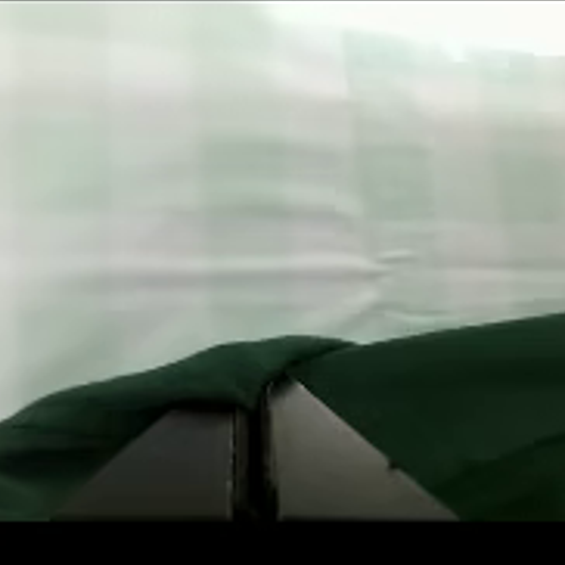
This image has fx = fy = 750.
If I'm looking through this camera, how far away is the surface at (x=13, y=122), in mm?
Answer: Around 300mm.
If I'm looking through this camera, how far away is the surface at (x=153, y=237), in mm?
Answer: Around 310mm.
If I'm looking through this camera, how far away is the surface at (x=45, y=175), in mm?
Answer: Around 299mm.
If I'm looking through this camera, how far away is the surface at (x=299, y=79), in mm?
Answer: Around 353mm.
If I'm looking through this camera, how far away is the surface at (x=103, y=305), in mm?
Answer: Around 296mm.
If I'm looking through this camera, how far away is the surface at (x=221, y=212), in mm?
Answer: Around 323mm.
